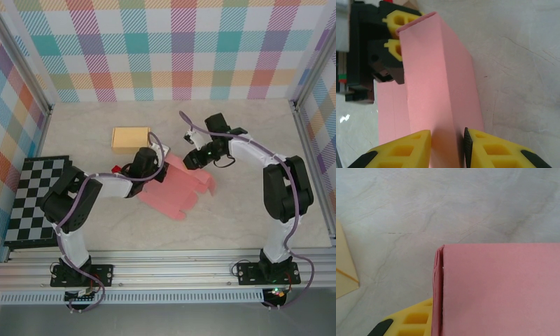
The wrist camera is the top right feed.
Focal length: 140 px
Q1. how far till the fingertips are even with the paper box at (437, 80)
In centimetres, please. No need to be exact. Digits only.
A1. 2

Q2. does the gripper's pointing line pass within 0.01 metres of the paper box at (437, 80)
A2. no

